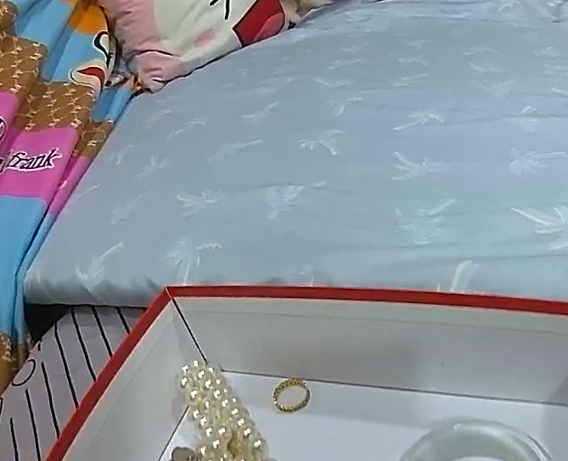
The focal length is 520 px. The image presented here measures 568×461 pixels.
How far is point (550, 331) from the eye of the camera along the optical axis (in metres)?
0.199

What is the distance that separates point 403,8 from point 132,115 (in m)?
0.475

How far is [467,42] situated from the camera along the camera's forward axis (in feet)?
2.173

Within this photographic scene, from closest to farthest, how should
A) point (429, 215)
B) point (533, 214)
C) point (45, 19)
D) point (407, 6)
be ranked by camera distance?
point (533, 214) → point (429, 215) → point (45, 19) → point (407, 6)

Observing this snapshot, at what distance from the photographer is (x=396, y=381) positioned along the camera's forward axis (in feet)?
0.830

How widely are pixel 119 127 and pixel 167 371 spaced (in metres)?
0.498

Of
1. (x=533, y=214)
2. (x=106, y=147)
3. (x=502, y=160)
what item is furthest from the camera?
(x=106, y=147)

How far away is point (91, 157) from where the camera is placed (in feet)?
1.992

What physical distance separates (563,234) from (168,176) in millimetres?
344

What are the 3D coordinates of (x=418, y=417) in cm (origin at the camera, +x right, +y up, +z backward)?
(6.5, -9.0, -23.8)

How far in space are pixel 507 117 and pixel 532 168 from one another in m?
0.100

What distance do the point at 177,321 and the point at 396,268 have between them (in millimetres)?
124

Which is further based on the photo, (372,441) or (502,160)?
(502,160)

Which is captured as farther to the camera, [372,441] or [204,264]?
[204,264]

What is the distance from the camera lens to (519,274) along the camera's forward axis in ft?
0.821

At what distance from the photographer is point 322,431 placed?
249 millimetres

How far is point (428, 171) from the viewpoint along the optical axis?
1.212 ft

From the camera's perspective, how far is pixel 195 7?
2.721 ft

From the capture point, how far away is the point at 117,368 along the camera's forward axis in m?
0.249

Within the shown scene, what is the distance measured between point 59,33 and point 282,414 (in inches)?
27.60

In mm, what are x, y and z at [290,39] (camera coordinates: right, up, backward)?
(-3, 331, -873)

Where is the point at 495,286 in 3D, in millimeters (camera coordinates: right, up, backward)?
(106, -26, -249)

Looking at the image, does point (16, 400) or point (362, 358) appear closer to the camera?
point (362, 358)
